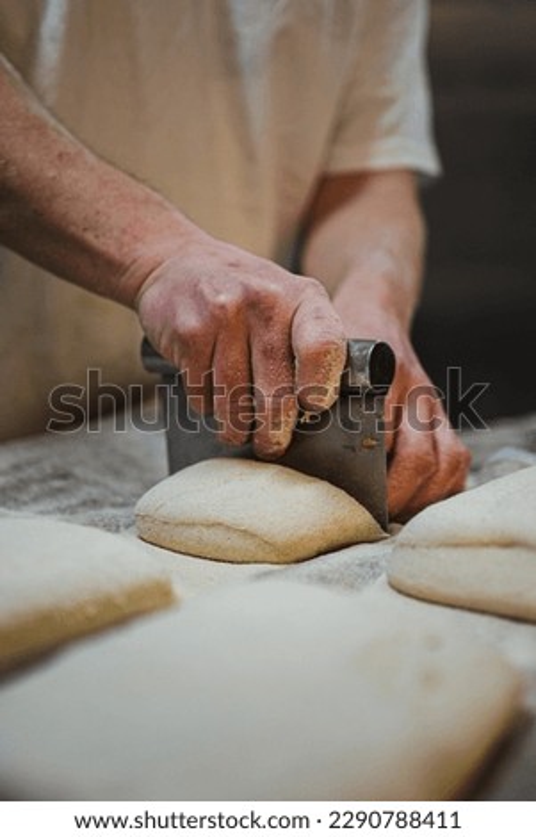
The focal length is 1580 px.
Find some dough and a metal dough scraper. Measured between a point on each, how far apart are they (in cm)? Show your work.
Dough: pixel (251, 513), depth: about 93.4 cm
Metal dough scraper: pixel (314, 433), depth: about 96.9 cm
Gap in the image plane: about 6.0 cm
Depth gap = 96.9 - 93.4 = 3.5 cm
Straight-line distance = sqrt(gap in the image plane^2 + depth gap^2) = sqrt(6.0^2 + 3.5^2) = 6.9 cm
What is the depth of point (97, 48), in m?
1.15
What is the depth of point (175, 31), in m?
1.15
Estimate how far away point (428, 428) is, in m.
1.04
